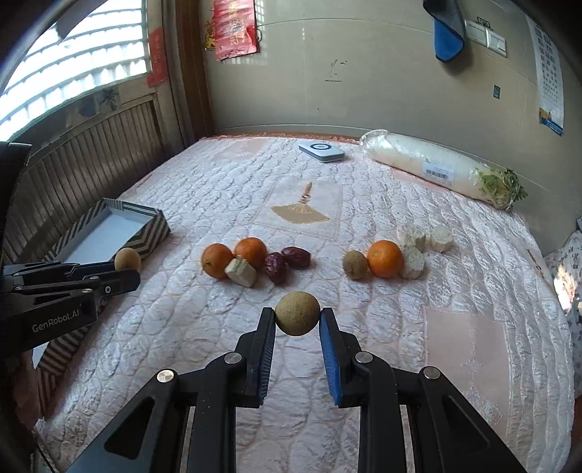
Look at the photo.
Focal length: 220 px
Suppose the white chunk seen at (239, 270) got nudged directly away from the kiwi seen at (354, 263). Would it move to the right or left in the image?
[A] left
[B] right
Answer: [A]
The arm nudges the small orange seen at (385, 255) directly toward the white chunk. In which image direction does the small orange seen at (385, 255) move, right or left?
[A] left
[B] right
Answer: [A]
